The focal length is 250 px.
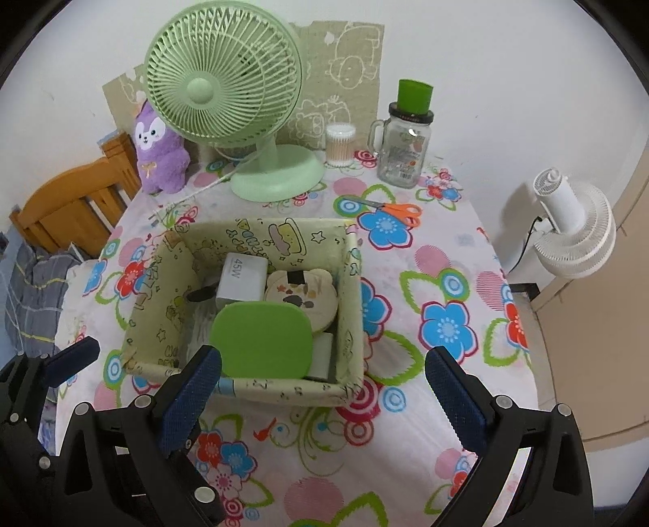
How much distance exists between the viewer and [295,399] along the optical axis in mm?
146

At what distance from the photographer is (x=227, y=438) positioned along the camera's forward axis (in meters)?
0.20

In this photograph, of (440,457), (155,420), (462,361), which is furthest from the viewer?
(462,361)

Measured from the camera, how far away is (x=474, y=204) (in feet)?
1.98

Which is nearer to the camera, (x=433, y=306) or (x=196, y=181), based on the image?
(x=433, y=306)

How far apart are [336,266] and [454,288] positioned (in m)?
0.16

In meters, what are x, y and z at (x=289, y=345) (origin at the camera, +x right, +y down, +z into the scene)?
(-0.027, 0.056, 0.198)

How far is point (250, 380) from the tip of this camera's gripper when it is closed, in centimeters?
6.2

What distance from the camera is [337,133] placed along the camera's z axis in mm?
386

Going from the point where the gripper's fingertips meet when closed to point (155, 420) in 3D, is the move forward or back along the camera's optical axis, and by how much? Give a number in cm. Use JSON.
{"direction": "back", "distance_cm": 7.3}

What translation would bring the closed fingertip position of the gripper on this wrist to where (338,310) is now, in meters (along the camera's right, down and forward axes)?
(0.014, -0.005, 0.107)

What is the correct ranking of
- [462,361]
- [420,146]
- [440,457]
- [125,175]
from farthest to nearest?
[125,175] > [420,146] > [462,361] > [440,457]

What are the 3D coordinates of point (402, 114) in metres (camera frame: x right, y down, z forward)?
(0.117, -0.240, 0.297)

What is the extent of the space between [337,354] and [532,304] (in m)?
1.40

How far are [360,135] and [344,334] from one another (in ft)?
1.44

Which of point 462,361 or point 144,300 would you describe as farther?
point 462,361

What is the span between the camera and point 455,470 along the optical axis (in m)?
0.17

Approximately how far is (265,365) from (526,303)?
1.46 m

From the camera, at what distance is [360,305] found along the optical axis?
7.09 inches

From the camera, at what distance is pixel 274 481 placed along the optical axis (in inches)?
7.08

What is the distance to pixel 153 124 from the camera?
1.073 ft

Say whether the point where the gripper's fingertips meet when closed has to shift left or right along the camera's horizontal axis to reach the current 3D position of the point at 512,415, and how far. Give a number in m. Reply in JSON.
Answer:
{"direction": "right", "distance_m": 0.060}

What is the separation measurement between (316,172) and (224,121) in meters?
0.21

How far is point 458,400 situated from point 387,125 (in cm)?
38.8

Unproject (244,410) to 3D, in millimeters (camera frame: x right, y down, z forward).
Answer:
(-80, 136, 221)

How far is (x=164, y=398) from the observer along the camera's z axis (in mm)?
66

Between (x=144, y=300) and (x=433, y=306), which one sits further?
(x=433, y=306)
